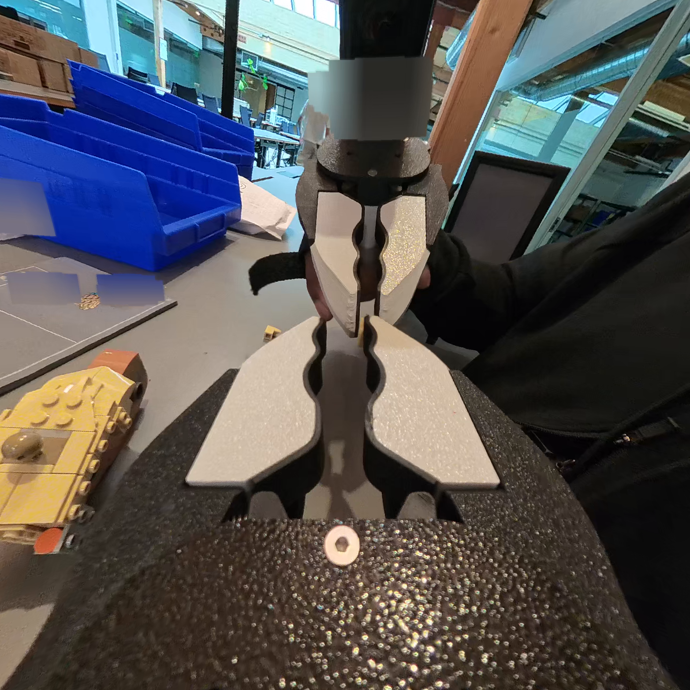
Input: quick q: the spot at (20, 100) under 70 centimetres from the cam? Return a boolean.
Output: true
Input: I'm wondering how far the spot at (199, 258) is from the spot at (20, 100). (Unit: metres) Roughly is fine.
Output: roughly 0.31 metres
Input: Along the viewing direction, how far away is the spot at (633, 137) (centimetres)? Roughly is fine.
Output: roughly 401 centimetres
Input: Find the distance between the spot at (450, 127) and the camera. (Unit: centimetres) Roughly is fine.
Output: roughly 139 centimetres
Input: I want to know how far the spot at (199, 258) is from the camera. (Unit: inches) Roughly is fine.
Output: roughly 15 inches
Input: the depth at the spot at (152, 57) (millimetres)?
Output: roughly 4925 millimetres
